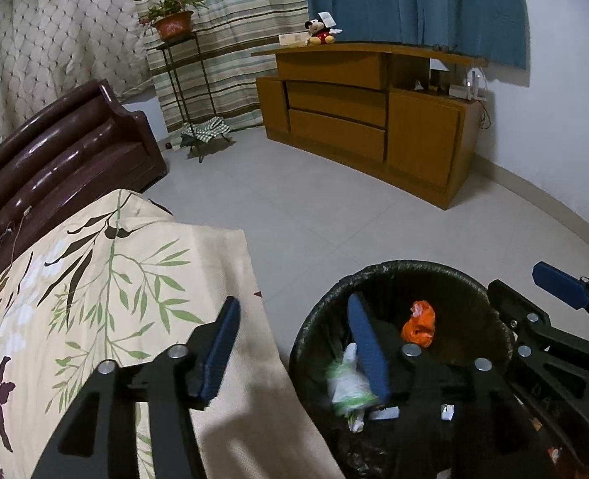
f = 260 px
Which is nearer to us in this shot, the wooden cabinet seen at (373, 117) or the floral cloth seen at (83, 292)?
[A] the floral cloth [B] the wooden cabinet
A
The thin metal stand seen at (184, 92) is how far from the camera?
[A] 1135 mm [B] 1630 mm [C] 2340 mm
B
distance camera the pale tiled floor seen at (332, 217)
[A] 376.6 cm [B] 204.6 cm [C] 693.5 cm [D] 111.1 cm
D
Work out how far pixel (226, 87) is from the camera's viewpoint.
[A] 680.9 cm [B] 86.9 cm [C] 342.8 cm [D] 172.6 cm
D
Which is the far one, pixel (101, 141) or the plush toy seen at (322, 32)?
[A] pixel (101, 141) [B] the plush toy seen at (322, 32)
A
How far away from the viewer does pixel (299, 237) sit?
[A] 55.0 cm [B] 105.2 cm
B
